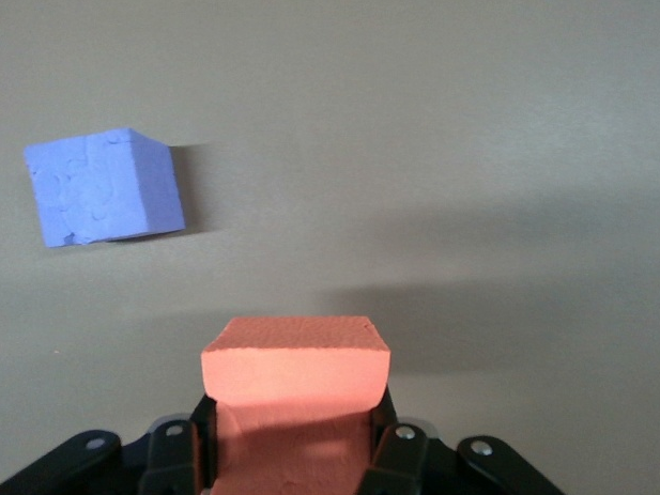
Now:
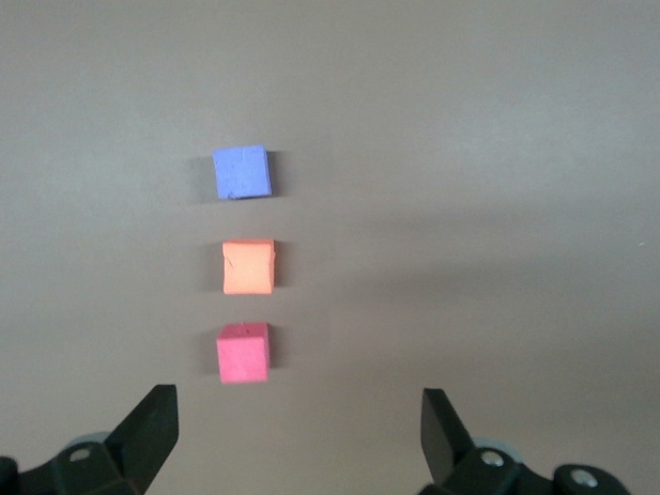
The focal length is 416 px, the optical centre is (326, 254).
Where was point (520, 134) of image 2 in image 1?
out of view
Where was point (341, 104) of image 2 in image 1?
[307, 41]
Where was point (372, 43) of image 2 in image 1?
out of view
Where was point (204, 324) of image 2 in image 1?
hidden
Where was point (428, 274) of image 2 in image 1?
[509, 362]
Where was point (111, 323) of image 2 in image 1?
out of view
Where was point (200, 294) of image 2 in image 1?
[74, 423]
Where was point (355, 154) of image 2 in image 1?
[343, 137]
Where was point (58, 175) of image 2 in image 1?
out of view
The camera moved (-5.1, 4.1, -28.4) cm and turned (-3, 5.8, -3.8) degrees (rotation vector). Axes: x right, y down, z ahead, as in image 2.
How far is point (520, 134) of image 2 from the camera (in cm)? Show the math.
Same point in image 1: out of view, so can't triangulate
Depth by eye: about 57.5 cm
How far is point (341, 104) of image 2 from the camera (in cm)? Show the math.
Same point in image 1: (307, 41)
Lens distortion: small
Without the rotation = (307, 41) rotated by (3, -5.8, 3.8) degrees = (279, 9)
Disparity in y = 9 - 104 = -95 px
Pixels from centre = 9 - 254 = -245 px
Depth = (focal length * move down - pixels from centre * move ahead) / disparity = (416 * 4.1 - (-245) * (-28.4)) / (-95) = (1705.6 - 6958) / (-95) = -5252.4 / (-95) = 55.3 cm
